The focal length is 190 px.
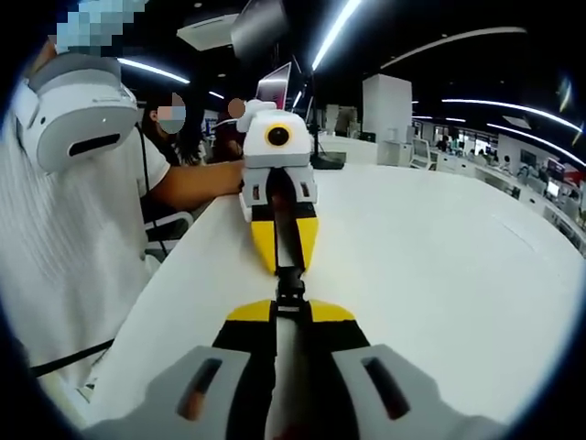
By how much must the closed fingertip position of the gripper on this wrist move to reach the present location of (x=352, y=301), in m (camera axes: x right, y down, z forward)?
(0.034, 0.005, 0.003)

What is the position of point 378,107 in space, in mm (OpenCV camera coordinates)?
(1937, -2522, 3551)

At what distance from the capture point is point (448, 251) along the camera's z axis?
0.171m

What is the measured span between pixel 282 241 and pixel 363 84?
18.552 ft

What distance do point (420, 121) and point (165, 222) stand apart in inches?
248.27

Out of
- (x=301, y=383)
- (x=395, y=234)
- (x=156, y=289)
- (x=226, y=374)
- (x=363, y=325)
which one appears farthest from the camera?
(x=395, y=234)

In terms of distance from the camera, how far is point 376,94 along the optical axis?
3540 millimetres

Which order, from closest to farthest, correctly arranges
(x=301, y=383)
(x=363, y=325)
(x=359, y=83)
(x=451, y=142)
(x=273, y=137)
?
1. (x=301, y=383)
2. (x=363, y=325)
3. (x=273, y=137)
4. (x=451, y=142)
5. (x=359, y=83)

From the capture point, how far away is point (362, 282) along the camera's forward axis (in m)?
0.147

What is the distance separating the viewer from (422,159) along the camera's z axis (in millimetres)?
2455

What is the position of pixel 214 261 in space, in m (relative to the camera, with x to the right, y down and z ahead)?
(-0.075, 0.040, 0.175)

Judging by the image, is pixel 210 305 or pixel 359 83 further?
pixel 359 83

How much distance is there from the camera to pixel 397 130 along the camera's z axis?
3.600 m

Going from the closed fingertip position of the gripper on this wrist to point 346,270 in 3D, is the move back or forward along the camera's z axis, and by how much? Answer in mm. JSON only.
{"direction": "forward", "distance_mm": 34}

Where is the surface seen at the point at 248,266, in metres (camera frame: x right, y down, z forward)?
(-0.040, 0.042, 0.171)

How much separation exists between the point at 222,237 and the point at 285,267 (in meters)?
0.095

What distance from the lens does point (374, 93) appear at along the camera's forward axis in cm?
359.1

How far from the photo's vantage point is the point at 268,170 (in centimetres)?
19.8

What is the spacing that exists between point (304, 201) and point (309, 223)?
1.01 inches

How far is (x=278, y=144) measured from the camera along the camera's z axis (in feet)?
0.591

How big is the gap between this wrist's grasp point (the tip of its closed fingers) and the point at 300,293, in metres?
0.010

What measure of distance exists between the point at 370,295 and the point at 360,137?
16.731 feet

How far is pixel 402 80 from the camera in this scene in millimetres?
3145

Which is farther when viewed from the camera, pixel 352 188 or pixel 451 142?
pixel 451 142

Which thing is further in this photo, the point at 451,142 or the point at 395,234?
the point at 451,142

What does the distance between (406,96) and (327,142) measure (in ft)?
11.017

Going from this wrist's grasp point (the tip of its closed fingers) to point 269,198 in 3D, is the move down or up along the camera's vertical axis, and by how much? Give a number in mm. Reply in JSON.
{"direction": "up", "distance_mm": 77}
